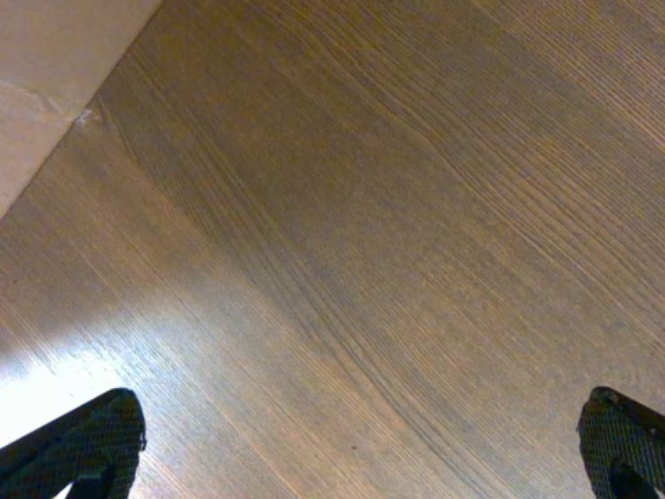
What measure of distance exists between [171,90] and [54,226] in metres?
0.17

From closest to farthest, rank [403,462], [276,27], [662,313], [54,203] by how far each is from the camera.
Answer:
[662,313]
[403,462]
[276,27]
[54,203]

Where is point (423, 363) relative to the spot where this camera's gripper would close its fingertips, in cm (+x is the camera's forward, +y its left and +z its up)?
(24.3, -6.3, -5.3)

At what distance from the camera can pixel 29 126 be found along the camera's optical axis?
0.41 metres

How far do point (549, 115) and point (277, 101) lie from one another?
0.21m

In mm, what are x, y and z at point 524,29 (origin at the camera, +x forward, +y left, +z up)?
(320, -142, 162)

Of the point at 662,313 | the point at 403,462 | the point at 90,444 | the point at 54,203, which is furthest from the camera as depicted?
the point at 54,203

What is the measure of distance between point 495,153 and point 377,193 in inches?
3.66

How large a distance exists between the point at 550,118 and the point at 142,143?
13.39 inches

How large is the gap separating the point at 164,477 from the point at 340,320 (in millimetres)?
213

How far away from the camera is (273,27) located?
1.236 ft

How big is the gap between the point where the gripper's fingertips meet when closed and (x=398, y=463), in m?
0.28

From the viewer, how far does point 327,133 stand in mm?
362

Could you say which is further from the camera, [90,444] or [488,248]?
[488,248]

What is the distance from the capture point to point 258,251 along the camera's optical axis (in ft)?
1.24

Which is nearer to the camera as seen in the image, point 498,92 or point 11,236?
point 498,92

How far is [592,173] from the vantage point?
305 mm

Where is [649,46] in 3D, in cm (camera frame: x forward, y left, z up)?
(29.6, -22.2, 14.3)

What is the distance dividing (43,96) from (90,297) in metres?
0.18

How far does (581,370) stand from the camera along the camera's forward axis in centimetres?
30.6

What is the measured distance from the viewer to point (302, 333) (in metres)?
0.37

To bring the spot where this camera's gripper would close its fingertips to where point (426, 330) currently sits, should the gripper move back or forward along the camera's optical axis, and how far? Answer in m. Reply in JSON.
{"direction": "forward", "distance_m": 0.243}

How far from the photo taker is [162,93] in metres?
0.41

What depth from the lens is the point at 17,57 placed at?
0.36 m

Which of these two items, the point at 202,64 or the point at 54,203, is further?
the point at 54,203

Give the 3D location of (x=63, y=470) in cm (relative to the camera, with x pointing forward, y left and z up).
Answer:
(7.4, 4.2, -3.5)

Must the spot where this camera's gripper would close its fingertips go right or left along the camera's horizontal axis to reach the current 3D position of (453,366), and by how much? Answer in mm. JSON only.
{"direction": "right", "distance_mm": 84}
